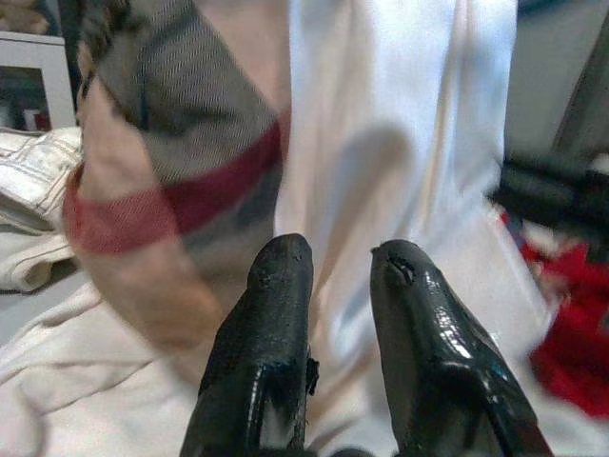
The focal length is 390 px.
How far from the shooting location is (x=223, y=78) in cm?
12.3

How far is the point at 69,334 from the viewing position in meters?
0.282

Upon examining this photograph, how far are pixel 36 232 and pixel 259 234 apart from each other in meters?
0.327

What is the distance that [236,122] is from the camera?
12.6 centimetres

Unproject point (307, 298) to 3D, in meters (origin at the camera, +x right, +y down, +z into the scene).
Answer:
(0.000, 0.013, 0.076)

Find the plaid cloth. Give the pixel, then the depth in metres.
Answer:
[162, 143], 0.124 metres

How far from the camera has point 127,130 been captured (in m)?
0.123

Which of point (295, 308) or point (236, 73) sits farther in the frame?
point (236, 73)

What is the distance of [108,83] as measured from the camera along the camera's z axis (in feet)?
0.401

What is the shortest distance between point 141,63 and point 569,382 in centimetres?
32.7

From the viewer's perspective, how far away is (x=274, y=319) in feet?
0.218

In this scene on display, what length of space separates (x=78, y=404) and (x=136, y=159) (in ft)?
0.610

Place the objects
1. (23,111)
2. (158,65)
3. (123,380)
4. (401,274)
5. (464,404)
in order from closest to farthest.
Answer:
(464,404)
(401,274)
(158,65)
(123,380)
(23,111)

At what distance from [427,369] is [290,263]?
0.035 metres

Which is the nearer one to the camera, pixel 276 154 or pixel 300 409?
pixel 300 409

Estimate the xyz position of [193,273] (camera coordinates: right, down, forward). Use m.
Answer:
(-0.040, 0.015, 0.136)

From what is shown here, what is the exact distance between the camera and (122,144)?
12.2cm

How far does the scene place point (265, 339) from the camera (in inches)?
2.48
